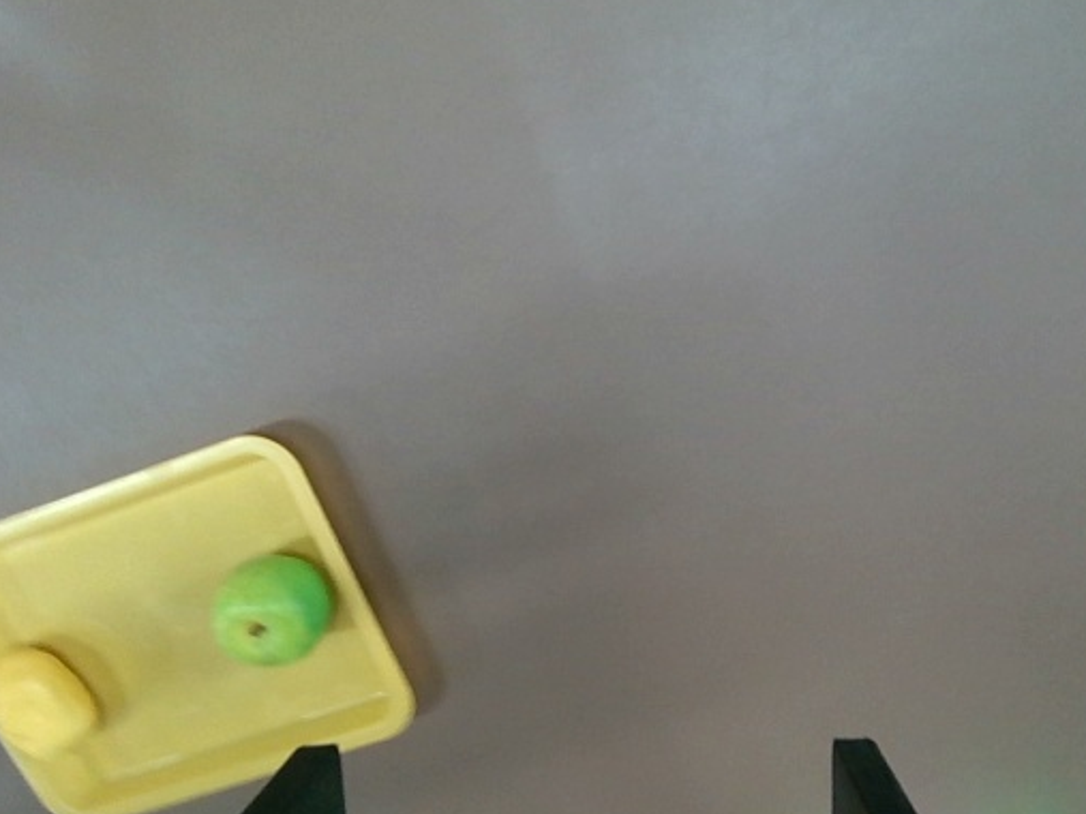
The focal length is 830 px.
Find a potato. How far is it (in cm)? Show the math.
Pixel: (37, 699)
Edge pixels: (5, 655), (66, 748)
Size in pixels = √((66 - 5)² + (748 - 655)²) = 111 px
Actual size ≈ 8.8 cm
Depth = focal length × actual size / size in pixels = 830 × 8.8 / 111 = 65.8 cm
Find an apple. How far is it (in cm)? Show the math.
Pixel: (273, 609)
Edge pixels: (273, 555), (273, 667)
Size in pixels = 667 - 555 = 112 px
Actual size ≈ 8.1 cm
Depth = focal length × actual size / size in pixels = 830 × 8.1 / 112 = 60.0 cm
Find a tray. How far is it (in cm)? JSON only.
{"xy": [157, 549], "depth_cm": 64.6}
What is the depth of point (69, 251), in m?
0.583
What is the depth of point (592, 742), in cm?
69.7
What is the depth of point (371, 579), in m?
0.655
